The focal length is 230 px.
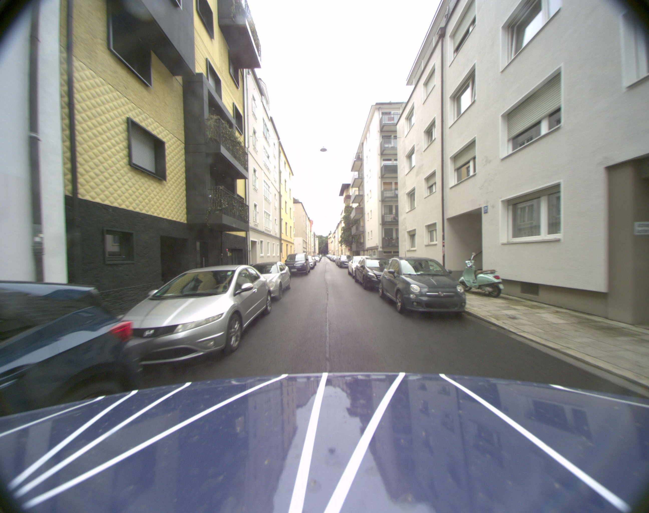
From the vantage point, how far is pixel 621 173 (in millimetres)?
4473

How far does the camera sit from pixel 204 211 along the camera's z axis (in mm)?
9228

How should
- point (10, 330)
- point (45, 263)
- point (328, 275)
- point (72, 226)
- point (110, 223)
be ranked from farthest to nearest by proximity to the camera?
point (328, 275)
point (110, 223)
point (72, 226)
point (45, 263)
point (10, 330)

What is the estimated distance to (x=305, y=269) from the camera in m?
18.5

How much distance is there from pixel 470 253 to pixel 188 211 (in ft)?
42.3

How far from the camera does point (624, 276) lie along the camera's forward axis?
447cm

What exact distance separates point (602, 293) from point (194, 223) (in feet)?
40.0

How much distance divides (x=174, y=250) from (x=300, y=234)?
154 feet

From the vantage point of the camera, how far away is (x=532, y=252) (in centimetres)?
644

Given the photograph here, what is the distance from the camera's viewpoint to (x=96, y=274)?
18.5ft

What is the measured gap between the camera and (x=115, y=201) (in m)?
6.20

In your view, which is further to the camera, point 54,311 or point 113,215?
point 113,215

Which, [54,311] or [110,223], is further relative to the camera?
[110,223]

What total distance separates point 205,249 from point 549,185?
1263 centimetres

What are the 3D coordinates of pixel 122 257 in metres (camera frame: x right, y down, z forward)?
(-5.84, -0.06, 6.53)

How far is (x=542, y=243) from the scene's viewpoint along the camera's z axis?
6.32 m

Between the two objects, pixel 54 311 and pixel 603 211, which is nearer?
pixel 54 311

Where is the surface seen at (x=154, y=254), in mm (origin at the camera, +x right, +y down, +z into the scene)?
(-5686, -148, 7550)

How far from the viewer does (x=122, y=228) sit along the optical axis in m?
6.40

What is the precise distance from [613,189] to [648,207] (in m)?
0.60

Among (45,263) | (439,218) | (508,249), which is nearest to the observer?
(45,263)

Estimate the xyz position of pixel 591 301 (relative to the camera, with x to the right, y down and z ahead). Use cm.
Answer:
(591, 94, 507)

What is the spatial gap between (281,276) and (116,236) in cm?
522
